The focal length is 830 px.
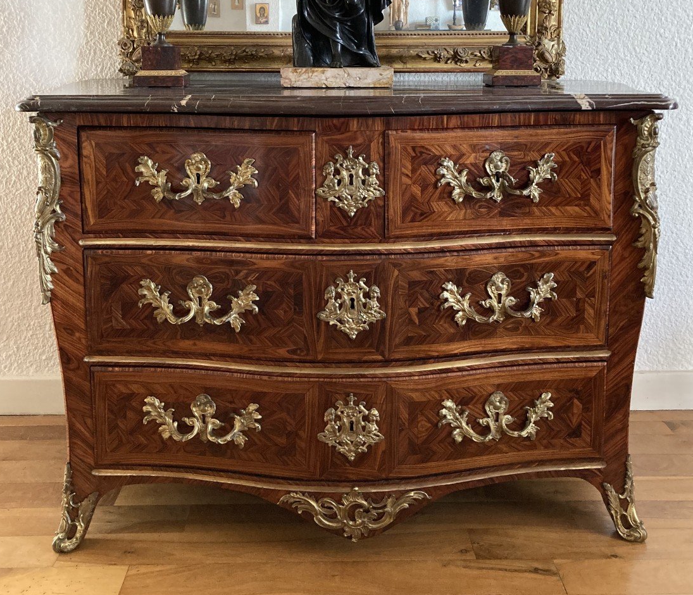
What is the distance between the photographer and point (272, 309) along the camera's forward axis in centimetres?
175

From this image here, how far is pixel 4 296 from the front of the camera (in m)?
2.60

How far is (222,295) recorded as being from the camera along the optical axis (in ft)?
5.79

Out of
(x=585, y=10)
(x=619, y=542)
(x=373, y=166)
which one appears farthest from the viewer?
(x=585, y=10)

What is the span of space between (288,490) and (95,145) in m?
0.85

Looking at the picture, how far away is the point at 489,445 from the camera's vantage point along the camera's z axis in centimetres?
188

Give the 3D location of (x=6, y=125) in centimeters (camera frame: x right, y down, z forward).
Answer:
(-101, -51, 246)

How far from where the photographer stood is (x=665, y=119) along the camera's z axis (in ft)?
8.19

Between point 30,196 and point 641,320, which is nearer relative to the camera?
point 641,320

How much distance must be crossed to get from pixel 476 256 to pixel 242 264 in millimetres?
494

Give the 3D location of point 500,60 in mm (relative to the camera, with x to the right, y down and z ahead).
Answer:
(372, -571, 1988)

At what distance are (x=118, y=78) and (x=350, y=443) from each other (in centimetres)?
128

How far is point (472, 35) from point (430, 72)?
0.15 metres

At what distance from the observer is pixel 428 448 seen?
185 centimetres

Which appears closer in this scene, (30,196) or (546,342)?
(546,342)

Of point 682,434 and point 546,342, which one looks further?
point 682,434

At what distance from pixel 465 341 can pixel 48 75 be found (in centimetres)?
149

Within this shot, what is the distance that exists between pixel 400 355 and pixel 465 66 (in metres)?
0.99

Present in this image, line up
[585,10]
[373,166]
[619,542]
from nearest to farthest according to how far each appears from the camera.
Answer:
1. [373,166]
2. [619,542]
3. [585,10]

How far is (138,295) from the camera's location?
70.0 inches

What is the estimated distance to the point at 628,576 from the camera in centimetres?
187

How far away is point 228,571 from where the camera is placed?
190 cm

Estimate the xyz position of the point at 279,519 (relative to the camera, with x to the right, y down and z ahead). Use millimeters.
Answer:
(-170, 562, 2107)
